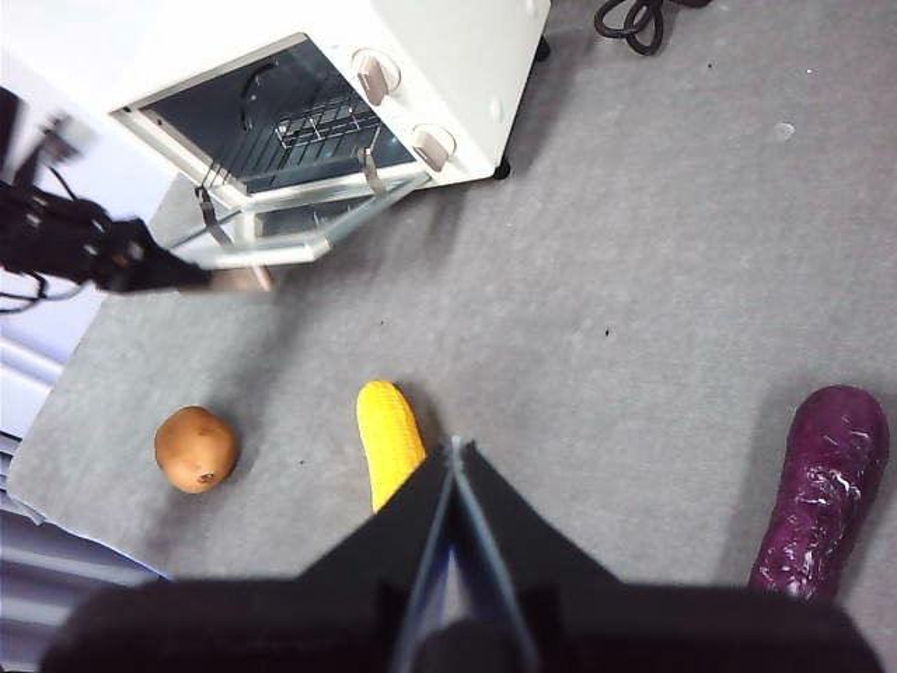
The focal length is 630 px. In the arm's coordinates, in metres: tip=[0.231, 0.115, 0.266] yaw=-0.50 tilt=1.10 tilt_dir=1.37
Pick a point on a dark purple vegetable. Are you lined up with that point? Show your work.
Dark purple vegetable: pixel (820, 492)
Going straight down, the gripper lands at: (713, 666)
Gap right in the picture ~ 0.069 m
Gap up in the picture ~ 0.057 m
Picture right, in the arm's axes = (cos(yaw), sin(yaw)) = (cos(-0.50), sin(-0.50)) = (0.878, -0.479)
Picture up, in the arm's axes = (-sin(yaw), cos(yaw)) = (0.479, 0.878)
Move = gap right * picture right + gap up * picture up = 0.069 * (0.878, -0.479) + 0.057 * (0.479, 0.878) = (0.088, 0.017) m
Goal = tip + move = (0.231, 0.115) + (0.088, 0.017) = (0.319, 0.132) m
Length of the move = sqrt(0.088**2 + 0.017**2) = 0.090 m
Lined up (within 0.02 m)? 0.090 >= 0.02, so no
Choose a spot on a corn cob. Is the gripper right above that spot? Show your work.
Corn cob: pixel (388, 436)
Going straight down, the gripper lands at: (713, 666)
Gap right in the picture ~ -0.181 m
Gap up in the picture ~ 0.154 m
Picture right, in the arm's axes = (cos(yaw), sin(yaw)) = (cos(-0.50), sin(-0.50)) = (0.878, -0.479)
Picture up, in the arm's axes = (-sin(yaw), cos(yaw)) = (0.479, 0.878)
Move = gap right * picture right + gap up * picture up = -0.181 * (0.878, -0.479) + 0.154 * (0.479, 0.878) = (-0.085, 0.222) m
Goal = tip + move = (0.231, 0.115) + (-0.085, 0.222) = (0.146, 0.337) m
Length of the move = sqrt((-0.085)**2 + 0.222**2) = 0.238 m
Lined up (within 0.02 m)? 0.238 >= 0.02, so no
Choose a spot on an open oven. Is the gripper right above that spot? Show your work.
Open oven: pixel (421, 69)
Going straight down, the gripper lands at: (713, 666)
Gap right in the picture ~ -0.085 m
Gap up in the picture ~ 0.363 m
Picture right, in the arm's axes = (cos(yaw), sin(yaw)) = (cos(-0.50), sin(-0.50)) = (0.878, -0.479)
Picture up, in the arm's axes = (-sin(yaw), cos(yaw)) = (0.479, 0.878)
Move = gap right * picture right + gap up * picture up = -0.085 * (0.878, -0.479) + 0.363 * (0.479, 0.878) = (0.099, 0.359) m
Goal = tip + move = (0.231, 0.115) + (0.099, 0.359) = (0.330, 0.474) m
Length of the move = sqrt(0.099**2 + 0.359**2) = 0.372 m
Lined up (within 0.02 m)? 0.372 >= 0.02, so no
